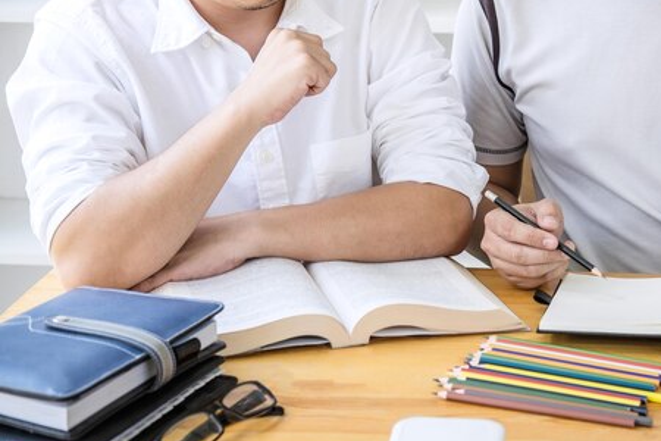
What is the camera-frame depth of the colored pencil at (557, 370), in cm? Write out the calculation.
Opposite edges: (480, 356), (656, 386)
Real size parallel to the image plane ≈ 18.3 cm
Apparent size = √((656 - 480)² + (386 - 356)²) = 179 px
Focal length ≈ 1120 px
Distance from the camera = focal length · real size / apparent size = 1120 · 18.3 / 179 = 114.5 cm
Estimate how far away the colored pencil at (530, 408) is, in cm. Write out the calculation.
Opposite edges: (443, 391), (640, 421)
Real size parallel to the image plane ≈ 19.3 cm
Apparent size = √((640 - 443)² + (421 - 391)²) = 199 px
Distance from the camera = focal length · real size / apparent size = 1120 · 19.3 / 199 = 108.6 cm
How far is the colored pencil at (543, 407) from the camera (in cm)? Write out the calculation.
Opposite edges: (440, 391), (649, 423)
Real size parallel to the image plane ≈ 20.4 cm
Apparent size = √((649 - 440)² + (423 - 391)²) = 211 px
Distance from the camera = focal length · real size / apparent size = 1120 · 20.4 / 211 = 108.3 cm
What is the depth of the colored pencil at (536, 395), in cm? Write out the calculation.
Opposite edges: (450, 380), (646, 411)
Real size parallel to the image plane ≈ 19.6 cm
Apparent size = √((646 - 450)² + (411 - 380)²) = 198 px
Distance from the camera = focal length · real size / apparent size = 1120 · 19.6 / 198 = 110.9 cm
